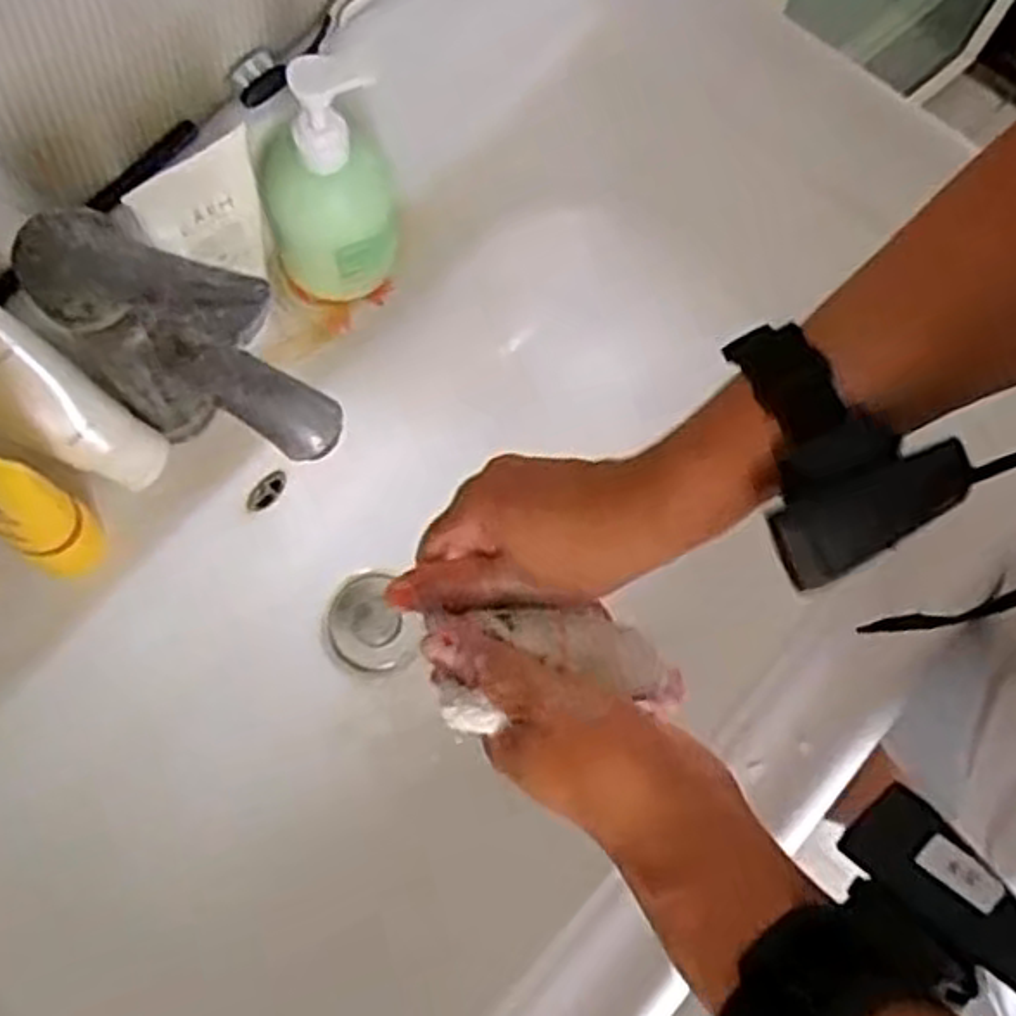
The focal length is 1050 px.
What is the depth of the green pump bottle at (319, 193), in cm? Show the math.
Edge pixels: (302, 55), (351, 302)
Physical span: about 12.9 cm
Span in the image = sqrt((351 - 302)^2 + (302 - 55)^2) = 252 px
Distance = focal length * physical span / span in the image = 1050 * 12.9 / 252 = 53.8 cm
